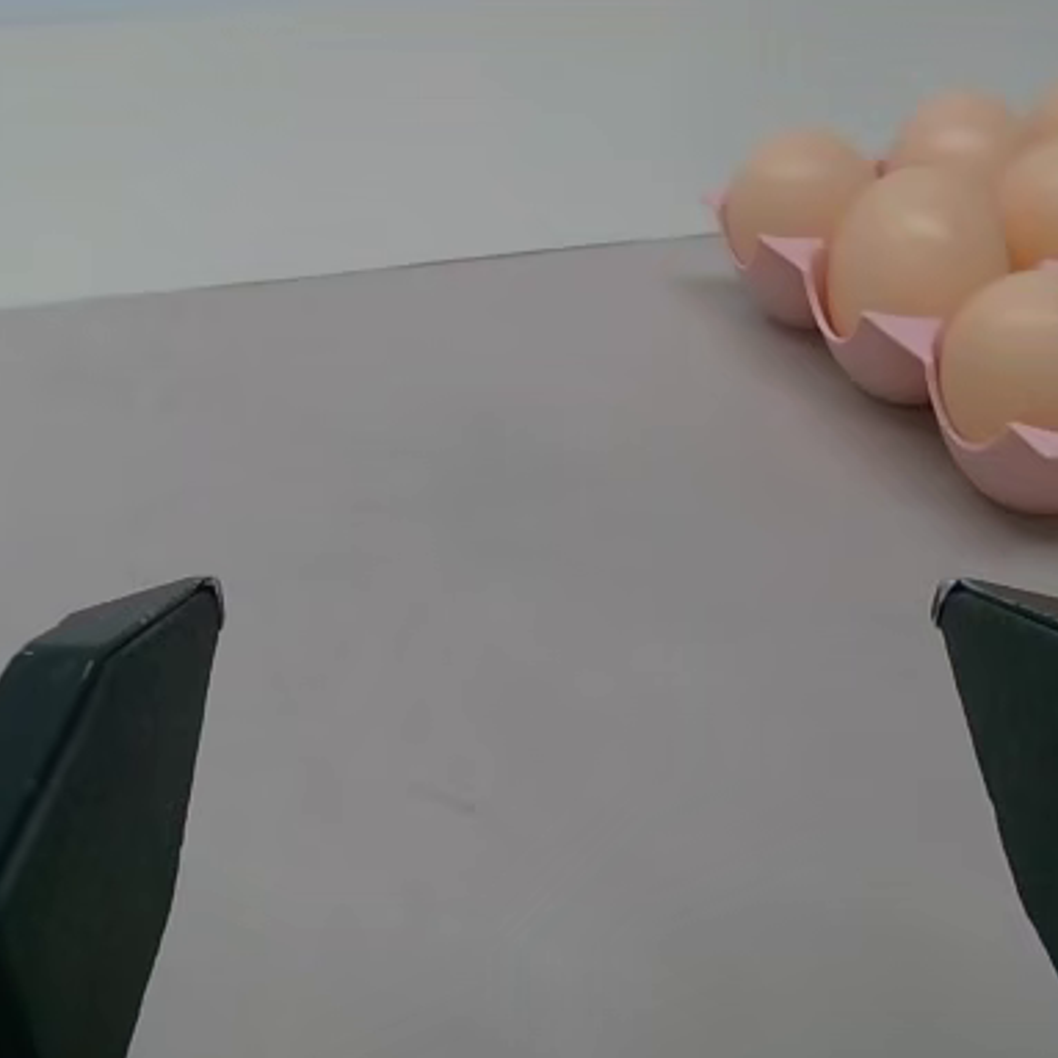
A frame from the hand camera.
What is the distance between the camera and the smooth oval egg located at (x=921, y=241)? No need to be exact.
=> 24 cm
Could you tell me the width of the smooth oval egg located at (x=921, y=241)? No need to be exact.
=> 4 cm
